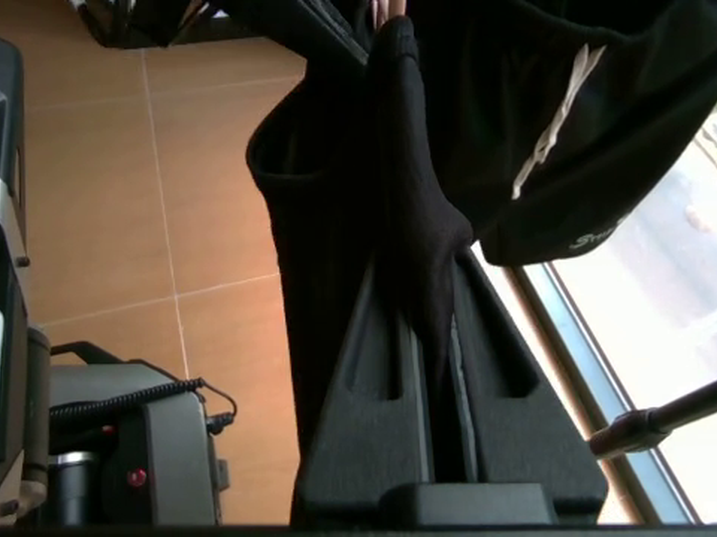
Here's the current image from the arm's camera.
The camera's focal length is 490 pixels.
Which lies at the greater depth: pixel (x=151, y=299) or pixel (x=172, y=67)? -> pixel (x=172, y=67)
How far off is pixel (x=109, y=236) from whoever took this picture? (Unit: metres) Roughly is fine. Leave out the unit. -> 1.5
How far away does pixel (x=251, y=419) sit from the point where this was shot? (Unit: metres) Roughly is fine. Leave out the unit. -> 1.2
Any idea how far pixel (x=172, y=67) is from pixel (x=109, y=236)? (Unit: metres) Roughly is fine. Leave out the unit. -> 0.8
Report the point-to-point distance between pixel (x=151, y=299) and pixel (x=141, y=220). (Unit: metres) Roughly is fine. Leave out the unit. -> 0.3
